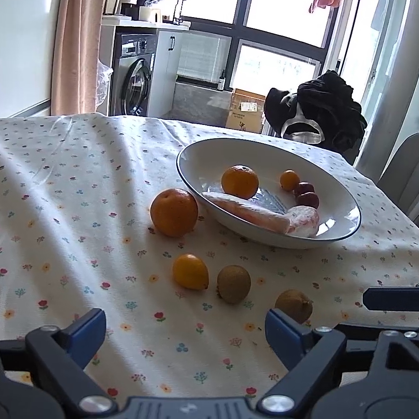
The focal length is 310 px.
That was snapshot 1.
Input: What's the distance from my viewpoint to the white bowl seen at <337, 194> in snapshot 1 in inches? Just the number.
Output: 13.4
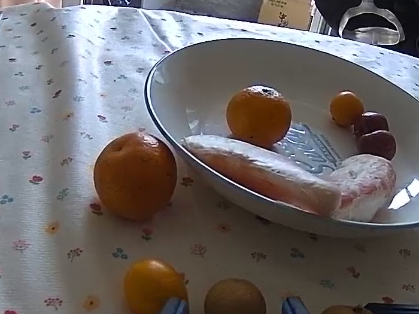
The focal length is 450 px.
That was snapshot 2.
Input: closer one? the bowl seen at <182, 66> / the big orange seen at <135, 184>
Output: big orange
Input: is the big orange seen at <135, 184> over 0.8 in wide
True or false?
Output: true
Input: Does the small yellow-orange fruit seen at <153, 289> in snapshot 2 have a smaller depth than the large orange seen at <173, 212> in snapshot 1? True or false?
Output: true
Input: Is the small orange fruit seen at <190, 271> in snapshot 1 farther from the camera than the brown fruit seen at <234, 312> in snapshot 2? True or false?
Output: true
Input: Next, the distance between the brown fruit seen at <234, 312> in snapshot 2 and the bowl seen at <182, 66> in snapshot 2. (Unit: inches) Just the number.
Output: 7.1
